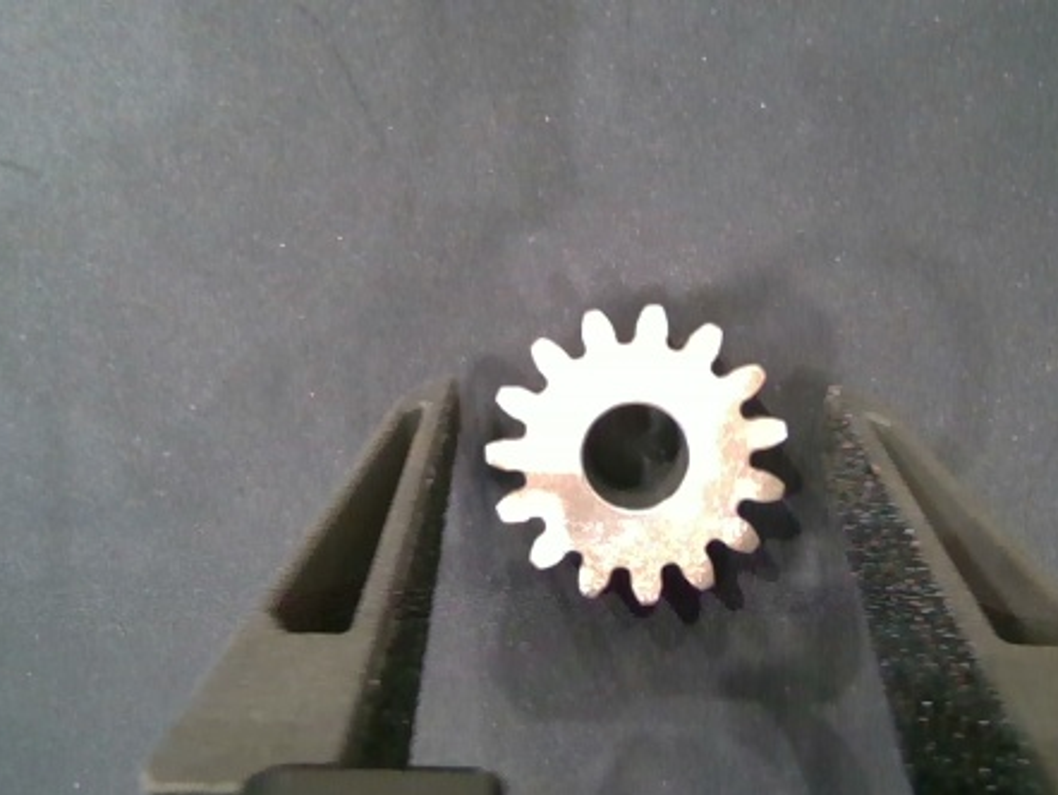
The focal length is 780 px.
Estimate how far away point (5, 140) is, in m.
0.136
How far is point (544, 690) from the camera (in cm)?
14.1
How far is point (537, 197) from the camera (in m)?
0.133
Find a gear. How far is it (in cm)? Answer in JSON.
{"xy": [640, 441], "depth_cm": 13.3}
